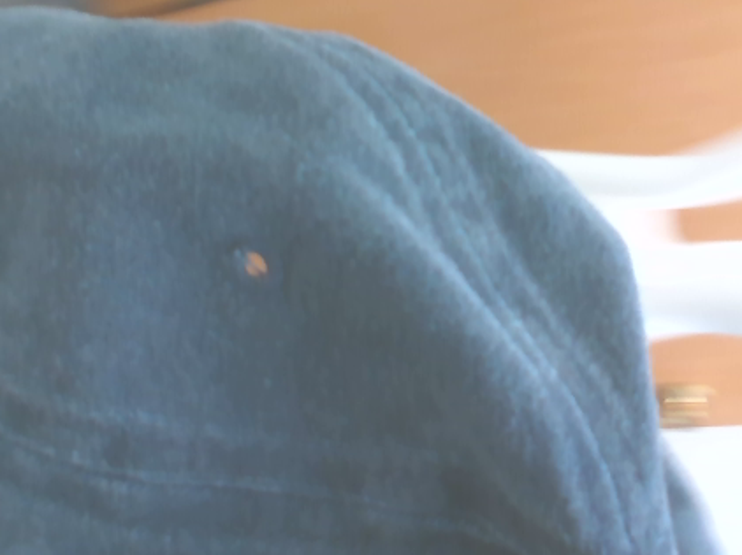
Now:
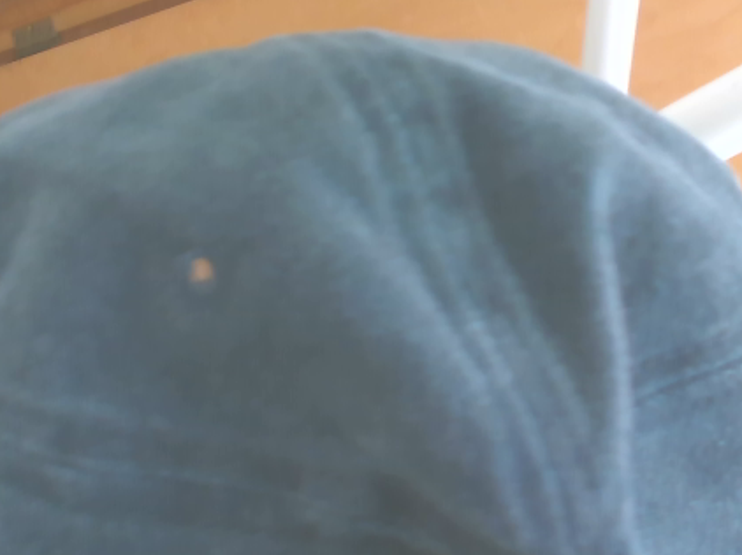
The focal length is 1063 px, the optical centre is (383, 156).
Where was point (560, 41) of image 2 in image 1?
[716, 31]
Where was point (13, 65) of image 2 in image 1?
[169, 17]
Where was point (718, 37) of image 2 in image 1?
out of view
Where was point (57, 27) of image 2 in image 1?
out of view
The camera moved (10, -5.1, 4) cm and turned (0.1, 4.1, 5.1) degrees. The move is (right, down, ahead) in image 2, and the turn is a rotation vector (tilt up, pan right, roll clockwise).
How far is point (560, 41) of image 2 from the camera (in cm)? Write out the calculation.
In image 1: (716, 31)
Lens distortion: small
Corrected for the turn = (716, 31) rotated by (-0.1, -4.1, -5.1) degrees = (622, 10)
Parallax in x = 622 - 560 = 62 px
Pixels from centre = 622 - 383 = 239 px
Depth = (focal length * move right - pixels from centre * move ahead) / parallax = (1063 * 10 - 239 * 4) / 62 = (10630 - 956) / 62 = 9674 / 62 = 156.0 cm
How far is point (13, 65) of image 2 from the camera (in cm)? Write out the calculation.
In image 1: (169, 17)
Lens distortion: small
Corrected for the turn = (169, 17) rotated by (-0.1, -4.1, -5.1) degrees = (77, 40)
Parallax in x = 77 - 13 = 64 px
Pixels from centre = 77 - 383 = -306 px
Depth = (focal length * move right - pixels from centre * move ahead) / parallax = (1063 * 10 - (-306) * 4) / 64 = (10630 - (-1224)) / 64 = 11854 / 64 = 185.2 cm
